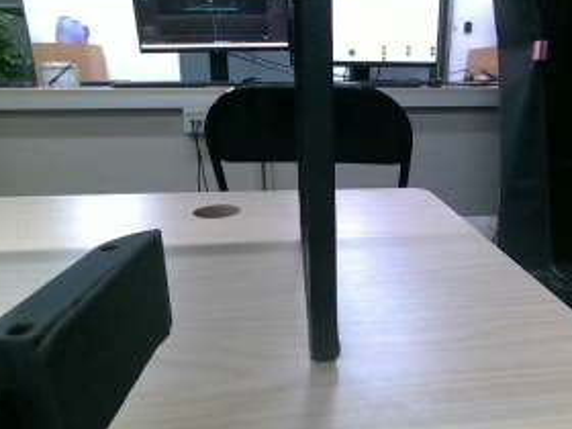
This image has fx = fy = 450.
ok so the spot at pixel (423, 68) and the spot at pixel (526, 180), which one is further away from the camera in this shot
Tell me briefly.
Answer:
Looks like the spot at pixel (423, 68).
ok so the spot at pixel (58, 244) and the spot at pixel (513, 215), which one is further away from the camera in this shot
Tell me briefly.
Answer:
Looks like the spot at pixel (513, 215).
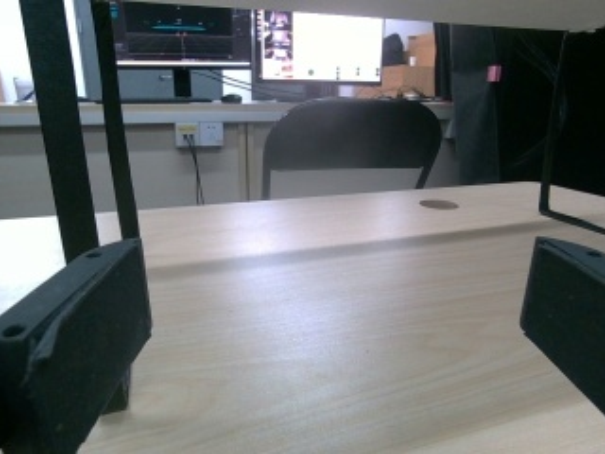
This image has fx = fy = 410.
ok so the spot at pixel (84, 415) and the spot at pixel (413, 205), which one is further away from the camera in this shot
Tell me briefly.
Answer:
Looks like the spot at pixel (413, 205).
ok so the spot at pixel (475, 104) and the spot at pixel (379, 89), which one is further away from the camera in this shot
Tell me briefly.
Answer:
Looks like the spot at pixel (379, 89).
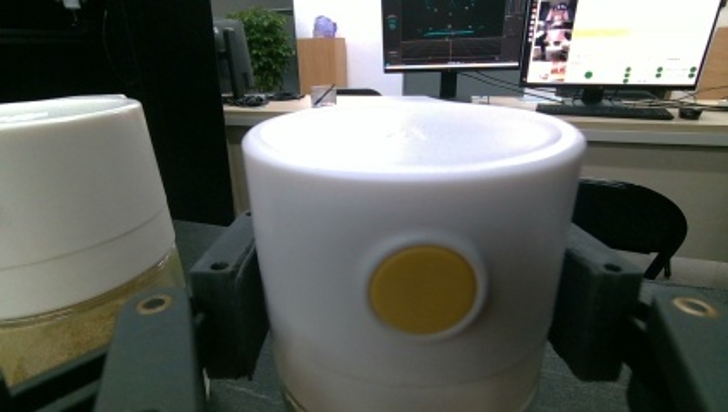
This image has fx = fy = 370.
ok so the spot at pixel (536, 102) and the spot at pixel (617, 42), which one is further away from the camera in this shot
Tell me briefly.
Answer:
Looks like the spot at pixel (536, 102).
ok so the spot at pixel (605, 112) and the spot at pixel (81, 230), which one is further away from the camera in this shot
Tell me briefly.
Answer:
Looks like the spot at pixel (605, 112).
